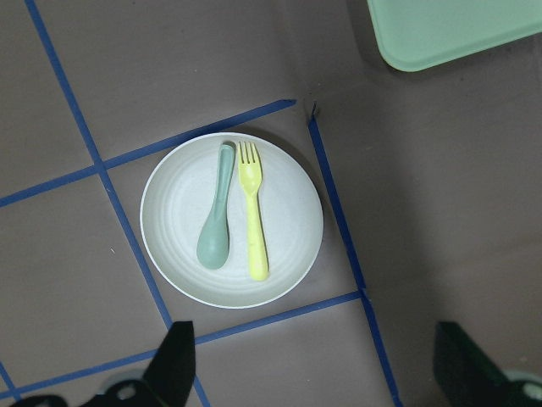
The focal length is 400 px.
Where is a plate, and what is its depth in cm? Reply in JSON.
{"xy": [179, 190], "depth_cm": 45.6}
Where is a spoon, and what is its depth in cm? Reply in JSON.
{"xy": [213, 242], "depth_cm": 45.6}
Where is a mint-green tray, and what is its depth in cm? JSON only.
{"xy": [422, 34], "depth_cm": 40.8}
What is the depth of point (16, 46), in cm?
42.7
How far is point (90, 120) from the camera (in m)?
0.447
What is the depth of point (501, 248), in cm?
46.9
